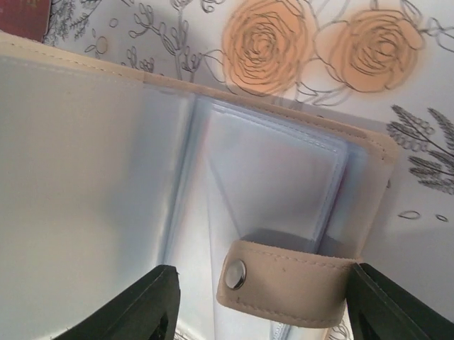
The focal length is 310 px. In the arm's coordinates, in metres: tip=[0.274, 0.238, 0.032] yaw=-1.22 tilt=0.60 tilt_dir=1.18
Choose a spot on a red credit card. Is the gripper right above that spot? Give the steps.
Red credit card: pixel (19, 17)
Spot straight below the gripper: (266, 280)
Error right in the image ≈ -0.184 m
Error up in the image ≈ 0.130 m
Image right, in the arm's axes = (cos(yaw), sin(yaw)) = (cos(-1.22), sin(-1.22)) = (0.344, -0.939)
Image up, in the arm's axes = (-sin(yaw), cos(yaw)) = (0.939, 0.344)
Move = error right * image right + error up * image up = -0.184 * (0.344, -0.939) + 0.130 * (0.939, 0.344) = (0.059, 0.217) m
New position = tip + move = (0.274, 0.238) + (0.059, 0.217) = (0.333, 0.455) m
Length of the move = sqrt(0.059^2 + 0.217^2) = 0.225 m
Lined up (within 0.02 m)? 0.225 >= 0.02, so no
